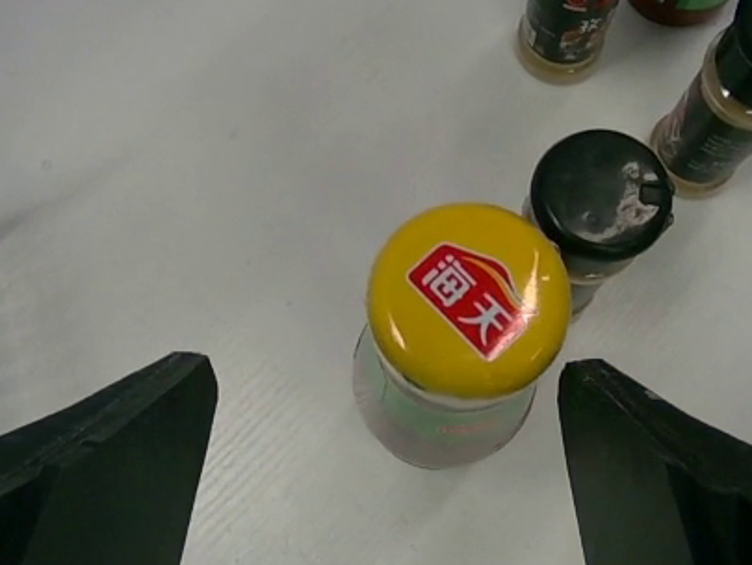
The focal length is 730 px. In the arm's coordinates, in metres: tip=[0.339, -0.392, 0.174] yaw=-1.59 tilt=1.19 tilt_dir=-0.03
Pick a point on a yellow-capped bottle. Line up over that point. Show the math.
Yellow-capped bottle: pixel (468, 287)
Where the gripper would land: (383, 371)
Error right in the image ~ 0.014 m
Error up in the image ~ 0.005 m
Image right, in the arm's axes = (cos(yaw), sin(yaw)) = (cos(-1.59), sin(-1.59)) = (-0.019, -1.000)
Image up, in the arm's axes = (-sin(yaw), cos(yaw)) = (1.000, -0.019)
Move = error right * image right + error up * image up = 0.014 * (-0.019, -1.000) + 0.005 * (1.000, -0.019) = (0.005, -0.014) m
New position = tip + move = (0.339, -0.392) + (0.005, -0.014) = (0.344, -0.406) m
Length of the move = sqrt(0.005**2 + (-0.014)**2) = 0.015 m
Already lined up (within 0.02 m)? 0.015 < 0.02, so yes
